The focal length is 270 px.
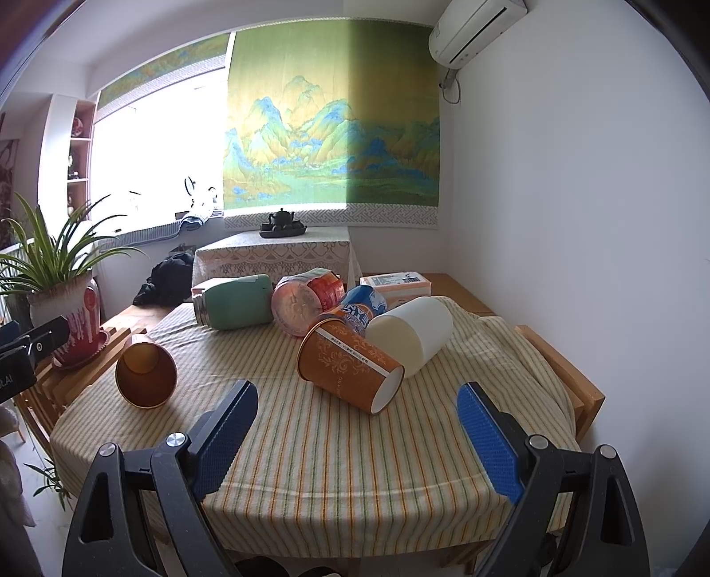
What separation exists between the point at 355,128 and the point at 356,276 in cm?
108.7

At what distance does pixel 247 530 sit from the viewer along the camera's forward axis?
13.9 cm

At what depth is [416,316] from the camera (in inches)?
11.30

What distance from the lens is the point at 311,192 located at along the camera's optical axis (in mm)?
1658

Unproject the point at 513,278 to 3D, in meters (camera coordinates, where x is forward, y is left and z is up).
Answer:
(1.104, -0.716, 0.134)

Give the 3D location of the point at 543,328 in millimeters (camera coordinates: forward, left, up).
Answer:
(894, -736, -84)

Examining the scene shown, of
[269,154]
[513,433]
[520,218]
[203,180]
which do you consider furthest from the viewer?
[203,180]

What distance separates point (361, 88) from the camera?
138.5 centimetres

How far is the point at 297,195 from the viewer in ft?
5.450

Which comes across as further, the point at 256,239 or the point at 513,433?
the point at 256,239

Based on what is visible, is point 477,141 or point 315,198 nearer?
point 477,141

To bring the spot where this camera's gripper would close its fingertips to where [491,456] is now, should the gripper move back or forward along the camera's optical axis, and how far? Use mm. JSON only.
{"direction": "back", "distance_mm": 58}

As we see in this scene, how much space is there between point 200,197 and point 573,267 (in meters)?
2.740

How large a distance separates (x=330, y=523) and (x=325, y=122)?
1901mm

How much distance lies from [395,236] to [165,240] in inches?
67.52

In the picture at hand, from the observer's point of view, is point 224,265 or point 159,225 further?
point 159,225

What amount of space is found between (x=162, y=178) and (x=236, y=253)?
71.36 inches

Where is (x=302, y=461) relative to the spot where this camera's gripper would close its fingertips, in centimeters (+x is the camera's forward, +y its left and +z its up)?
(6.3, 4.4, -8.7)

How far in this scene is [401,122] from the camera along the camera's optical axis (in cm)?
149.1

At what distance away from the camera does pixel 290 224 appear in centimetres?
133.5

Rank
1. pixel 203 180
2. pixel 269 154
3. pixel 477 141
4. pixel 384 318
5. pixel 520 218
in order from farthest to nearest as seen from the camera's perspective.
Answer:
pixel 203 180 → pixel 269 154 → pixel 477 141 → pixel 520 218 → pixel 384 318

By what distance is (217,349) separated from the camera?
34.5 centimetres

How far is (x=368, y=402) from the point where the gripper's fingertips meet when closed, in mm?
105

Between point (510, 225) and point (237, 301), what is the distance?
1.193 metres

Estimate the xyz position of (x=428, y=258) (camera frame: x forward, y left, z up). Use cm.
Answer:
(187.0, -50.7, 34.8)

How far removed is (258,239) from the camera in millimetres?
1256

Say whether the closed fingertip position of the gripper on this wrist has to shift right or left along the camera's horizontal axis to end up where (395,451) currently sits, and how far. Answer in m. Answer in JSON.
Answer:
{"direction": "right", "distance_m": 0.031}
